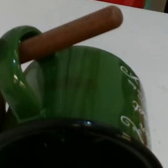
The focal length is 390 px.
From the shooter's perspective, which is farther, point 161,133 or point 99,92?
point 161,133

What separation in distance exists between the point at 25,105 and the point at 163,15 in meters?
0.576

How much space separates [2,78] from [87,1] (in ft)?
1.934

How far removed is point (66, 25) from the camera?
160 mm

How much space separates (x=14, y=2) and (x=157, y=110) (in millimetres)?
349

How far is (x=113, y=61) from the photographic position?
0.201m

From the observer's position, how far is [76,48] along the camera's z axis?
0.199m

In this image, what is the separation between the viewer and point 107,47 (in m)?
0.629

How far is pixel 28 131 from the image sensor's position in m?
0.158

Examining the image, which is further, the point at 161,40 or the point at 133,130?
the point at 161,40

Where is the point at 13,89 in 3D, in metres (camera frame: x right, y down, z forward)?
(-0.029, 0.002, 0.160)

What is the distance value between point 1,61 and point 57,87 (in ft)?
0.090

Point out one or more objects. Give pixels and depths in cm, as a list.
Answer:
- green mug (83, 86): 17.5 cm

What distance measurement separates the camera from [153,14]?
701mm

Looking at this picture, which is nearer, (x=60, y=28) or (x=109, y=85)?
(x=60, y=28)

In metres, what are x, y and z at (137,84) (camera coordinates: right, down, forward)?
(0.029, 0.000, 0.211)

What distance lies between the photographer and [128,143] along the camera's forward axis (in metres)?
0.157

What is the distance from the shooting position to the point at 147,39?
64.7cm
